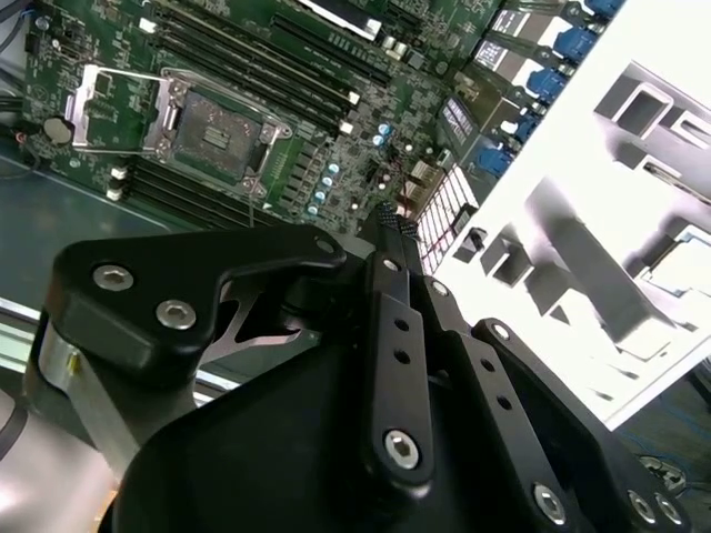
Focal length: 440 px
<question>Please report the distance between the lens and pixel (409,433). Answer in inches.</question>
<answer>roughly 2.6 in</answer>
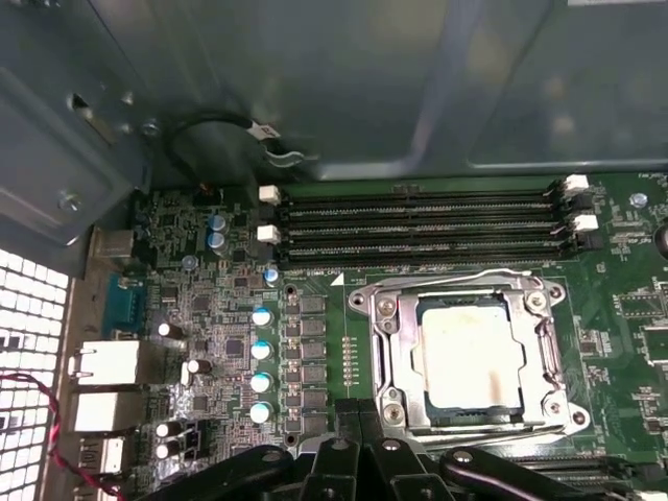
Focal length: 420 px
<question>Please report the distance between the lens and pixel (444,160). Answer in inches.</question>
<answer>roughly 8.0 in</answer>
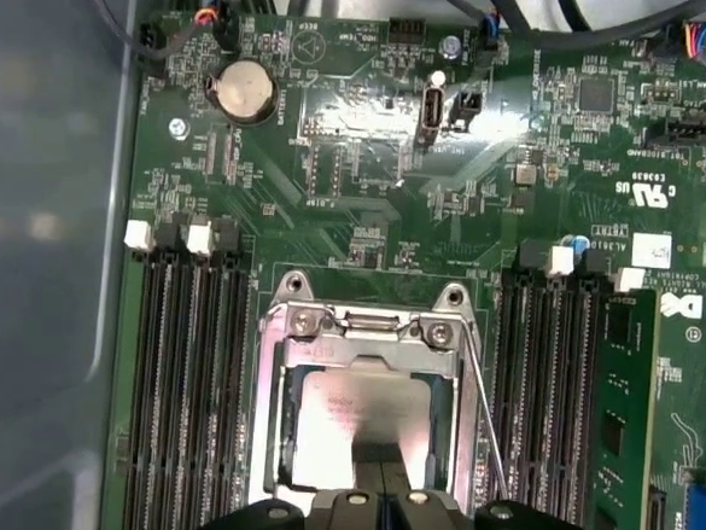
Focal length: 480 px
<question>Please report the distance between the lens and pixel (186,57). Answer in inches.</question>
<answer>roughly 6.8 in</answer>
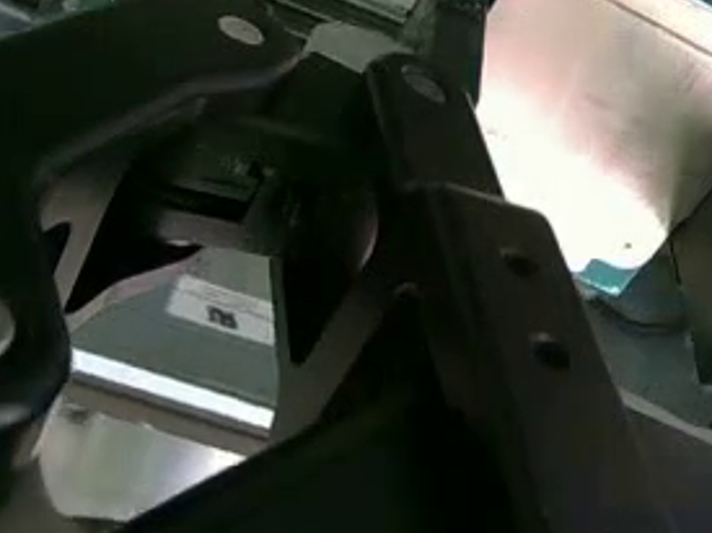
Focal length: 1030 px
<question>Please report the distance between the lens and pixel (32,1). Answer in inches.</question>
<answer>roughly 14.4 in</answer>
